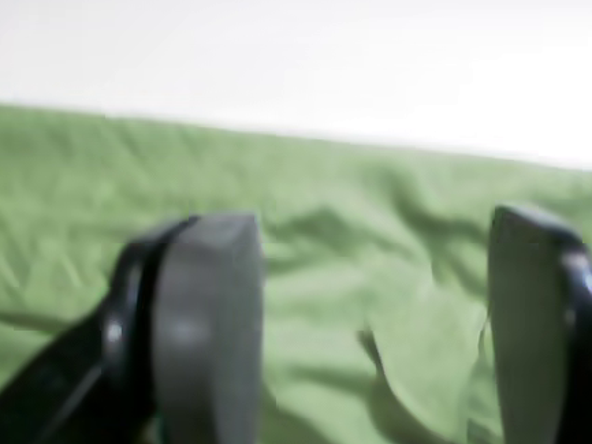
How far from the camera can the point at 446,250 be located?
0.366 metres

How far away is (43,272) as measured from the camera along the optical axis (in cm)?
38.7

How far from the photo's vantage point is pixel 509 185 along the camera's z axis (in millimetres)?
373

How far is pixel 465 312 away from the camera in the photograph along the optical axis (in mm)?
353
